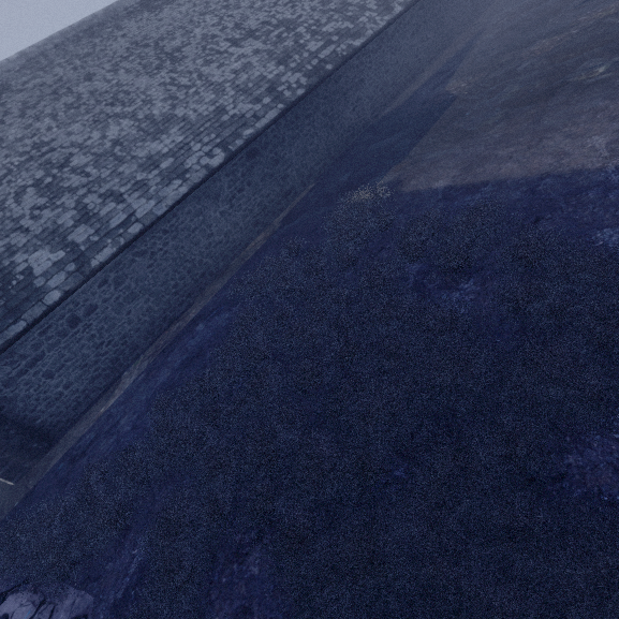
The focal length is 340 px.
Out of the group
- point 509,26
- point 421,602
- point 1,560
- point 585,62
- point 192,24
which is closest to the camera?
point 421,602

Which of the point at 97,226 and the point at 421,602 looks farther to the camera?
the point at 97,226

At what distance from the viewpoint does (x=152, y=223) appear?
11.2 metres

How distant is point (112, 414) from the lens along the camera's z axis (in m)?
9.79

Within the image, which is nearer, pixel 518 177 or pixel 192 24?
pixel 518 177

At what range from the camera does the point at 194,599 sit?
4.46 meters

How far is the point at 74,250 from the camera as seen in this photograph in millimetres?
10613

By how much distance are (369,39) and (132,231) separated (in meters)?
13.5

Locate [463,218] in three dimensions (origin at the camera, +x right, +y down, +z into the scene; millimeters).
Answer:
(3270, -1908, 7229)

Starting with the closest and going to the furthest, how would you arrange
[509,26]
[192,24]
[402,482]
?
1. [402,482]
2. [192,24]
3. [509,26]

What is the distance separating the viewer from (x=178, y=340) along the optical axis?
10.9m

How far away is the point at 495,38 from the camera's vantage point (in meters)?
16.3

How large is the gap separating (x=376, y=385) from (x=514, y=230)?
4300mm

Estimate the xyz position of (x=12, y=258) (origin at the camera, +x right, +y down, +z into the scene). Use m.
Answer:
(-8.69, -1.48, 10.37)

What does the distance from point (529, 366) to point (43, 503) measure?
10.6 meters

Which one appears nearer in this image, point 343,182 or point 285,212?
point 343,182

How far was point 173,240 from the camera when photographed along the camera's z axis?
11.9m

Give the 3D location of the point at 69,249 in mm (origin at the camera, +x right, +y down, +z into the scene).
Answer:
(-7218, -1779, 10610)

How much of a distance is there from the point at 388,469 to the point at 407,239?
505 centimetres

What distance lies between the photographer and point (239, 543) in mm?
5047

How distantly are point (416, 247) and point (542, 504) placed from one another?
5271mm

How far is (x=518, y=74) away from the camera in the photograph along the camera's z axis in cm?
1191

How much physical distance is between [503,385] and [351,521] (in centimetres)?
259
